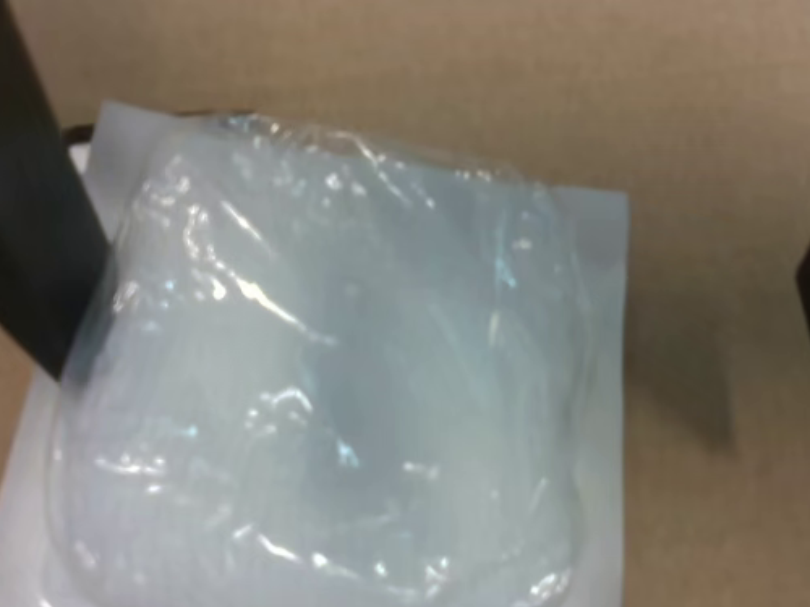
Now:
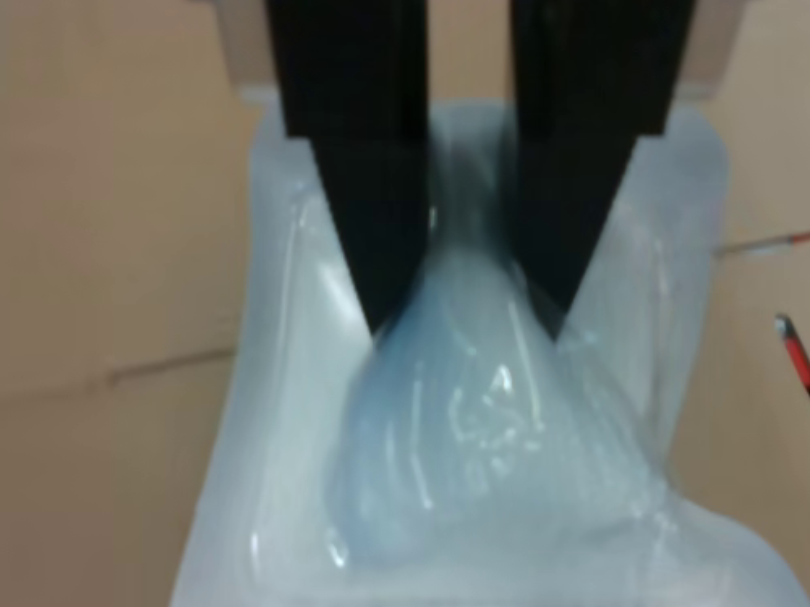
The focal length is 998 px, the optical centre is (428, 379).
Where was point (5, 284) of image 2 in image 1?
out of view
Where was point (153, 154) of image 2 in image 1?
out of view
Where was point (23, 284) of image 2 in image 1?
out of view
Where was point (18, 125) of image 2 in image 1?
out of view
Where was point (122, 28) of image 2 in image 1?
out of view
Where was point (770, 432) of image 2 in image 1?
out of view
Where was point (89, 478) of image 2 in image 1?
out of view
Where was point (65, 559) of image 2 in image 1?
out of view
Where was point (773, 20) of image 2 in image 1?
out of view
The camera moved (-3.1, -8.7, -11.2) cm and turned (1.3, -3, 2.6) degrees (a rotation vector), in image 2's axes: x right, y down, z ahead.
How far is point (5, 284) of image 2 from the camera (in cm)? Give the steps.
Same point in image 1: out of view, so can't triangulate
Estimated depth ≈ 27.9 cm
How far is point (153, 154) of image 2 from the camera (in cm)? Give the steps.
Same point in image 1: out of view, so can't triangulate
Estimated depth ≈ 30.1 cm
